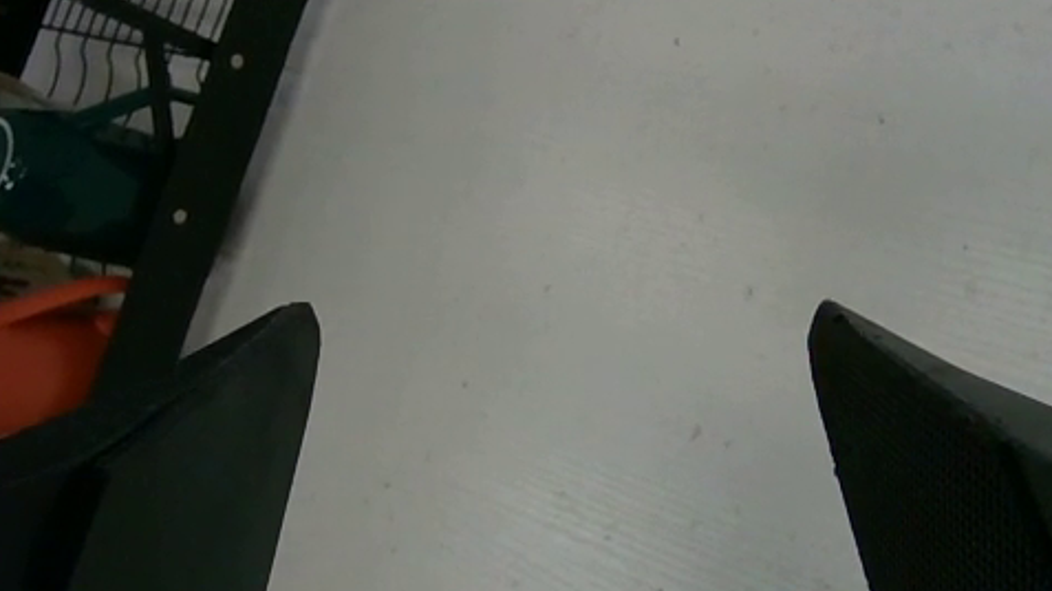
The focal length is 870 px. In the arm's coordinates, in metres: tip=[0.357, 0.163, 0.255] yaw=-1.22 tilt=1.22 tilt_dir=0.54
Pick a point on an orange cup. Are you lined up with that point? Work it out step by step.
Orange cup: at (3, 367)
Going straight down, the gripper lands at: (845, 388)
Offset right in the image ≈ -0.402 m
Offset up in the image ≈ 0.018 m
Image right, in the arm's axes = (cos(yaw), sin(yaw)) = (cos(-1.22), sin(-1.22)) = (0.344, -0.939)
Image up, in the arm's axes = (-sin(yaw), cos(yaw)) = (0.939, 0.344)
Move = offset right × image right + offset up × image up = -0.402 × (0.344, -0.939) + 0.018 × (0.939, 0.344) = (-0.121, 0.384) m
New position = tip + move = (0.357, 0.163) + (-0.121, 0.384) = (0.236, 0.547) m
Distance to move = √((-0.121)² + 0.384²) = 0.403 m
Lined up (within 0.02 m)? 0.403 ≥ 0.02, so no
